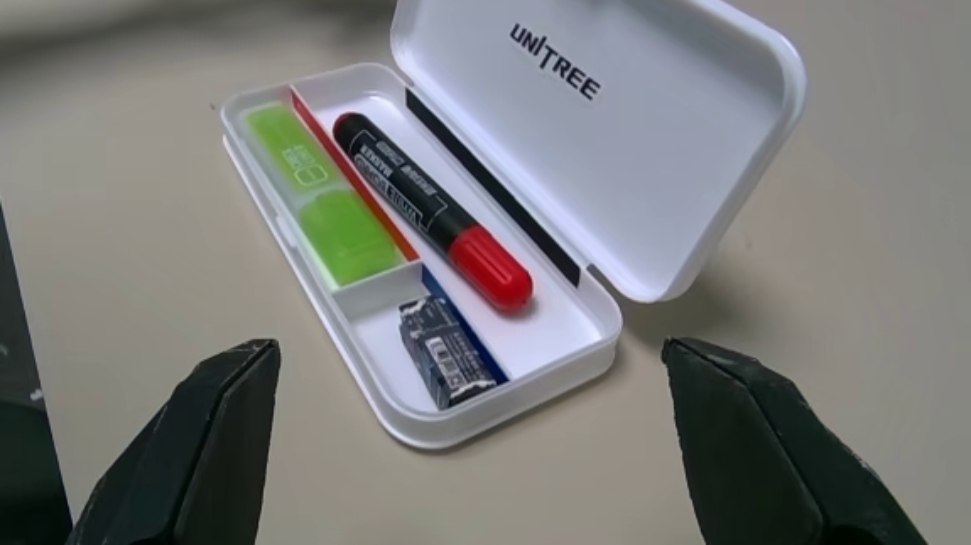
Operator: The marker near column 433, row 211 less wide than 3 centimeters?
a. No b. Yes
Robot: b
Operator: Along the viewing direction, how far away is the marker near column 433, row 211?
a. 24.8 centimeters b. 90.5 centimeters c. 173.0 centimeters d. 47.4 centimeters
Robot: a
